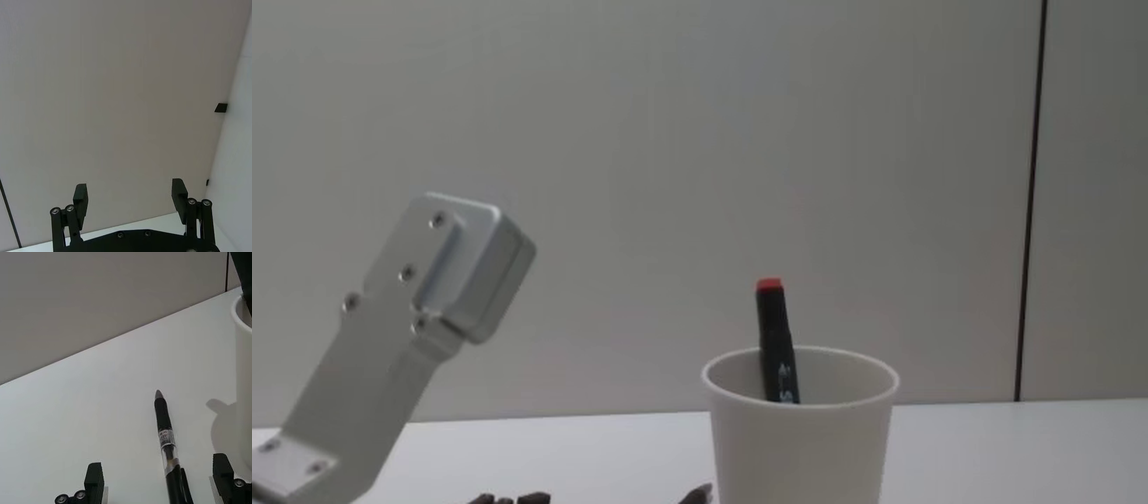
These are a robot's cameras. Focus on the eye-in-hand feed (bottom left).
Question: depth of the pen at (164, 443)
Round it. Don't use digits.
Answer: Twenty-two centimetres.

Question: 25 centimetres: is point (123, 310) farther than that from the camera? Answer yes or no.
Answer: Yes.

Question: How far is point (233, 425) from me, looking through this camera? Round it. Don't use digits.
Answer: Twenty-four centimetres.

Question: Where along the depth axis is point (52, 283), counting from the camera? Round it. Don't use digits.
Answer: Thirty-two centimetres.

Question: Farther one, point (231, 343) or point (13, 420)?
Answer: Point (231, 343).

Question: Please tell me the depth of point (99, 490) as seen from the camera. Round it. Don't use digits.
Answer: Seventeen centimetres.

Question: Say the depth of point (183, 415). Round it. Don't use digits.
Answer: Twenty-six centimetres.

